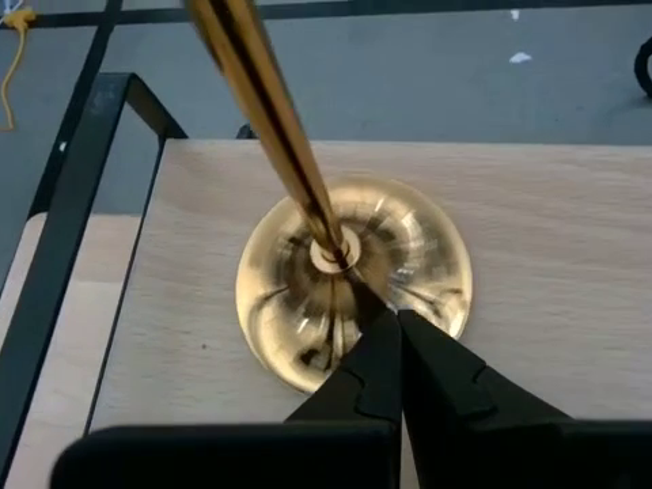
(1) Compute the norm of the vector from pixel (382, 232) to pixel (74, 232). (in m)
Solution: Best guess: 0.081 metres.
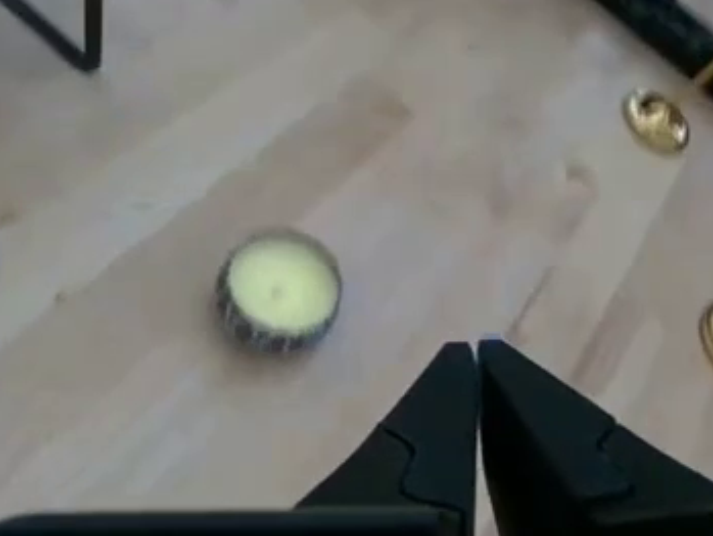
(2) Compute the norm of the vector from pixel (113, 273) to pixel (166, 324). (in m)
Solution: Best guess: 0.038 metres.
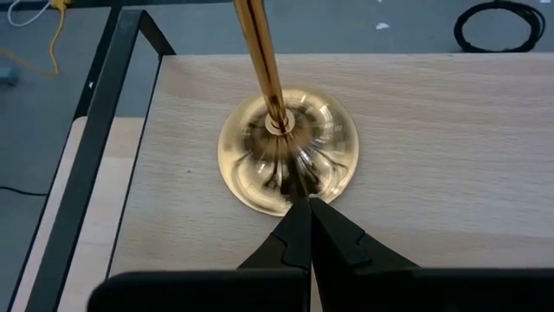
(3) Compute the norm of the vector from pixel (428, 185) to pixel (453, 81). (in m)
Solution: Best guess: 0.053 metres.
